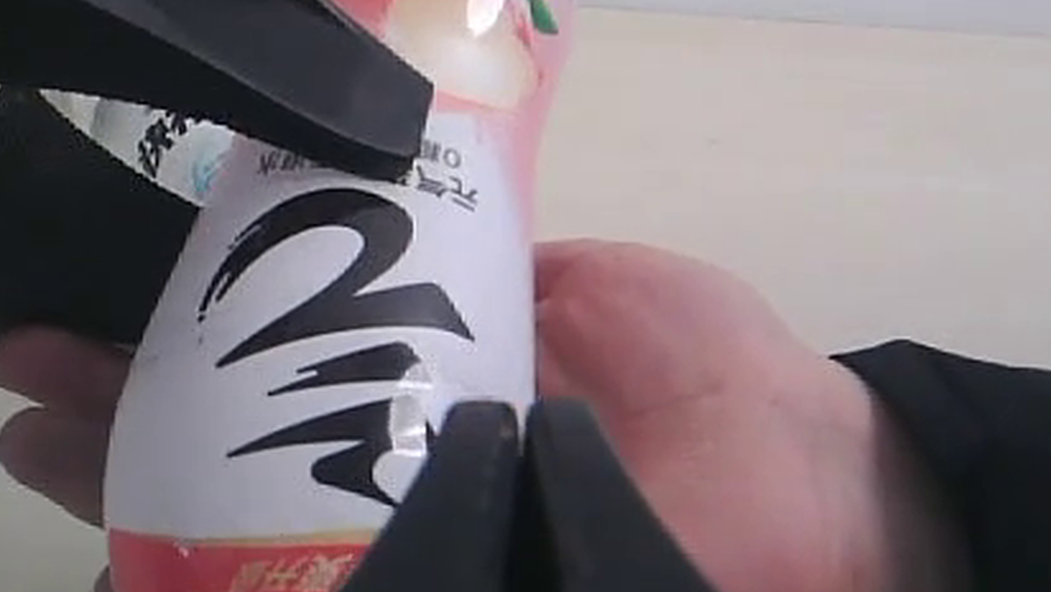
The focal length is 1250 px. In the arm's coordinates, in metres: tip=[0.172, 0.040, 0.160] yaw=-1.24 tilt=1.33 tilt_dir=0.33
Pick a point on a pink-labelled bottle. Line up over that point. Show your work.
Pink-labelled bottle: pixel (353, 294)
Where the gripper would land: below the picture
Error right in the picture ≈ -0.020 m
Error up in the picture ≈ 0.041 m
Picture right, in the arm's axes = (cos(yaw), sin(yaw)) = (cos(-1.24), sin(-1.24)) = (0.325, -0.946)
Picture up, in the arm's axes = (-sin(yaw), cos(yaw)) = (0.946, 0.325)
Move = error right × picture right + error up × picture up = -0.020 × (0.325, -0.946) + 0.041 × (0.946, 0.325) = (0.032, 0.032) m
Goal = tip + move = (0.172, 0.040) + (0.032, 0.032) = (0.204, 0.072) m
Length of the move = √(0.032² + 0.032²) = 0.045 m
Lined up before the move (within 0.02 m)? 0.045 ≥ 0.02, so no
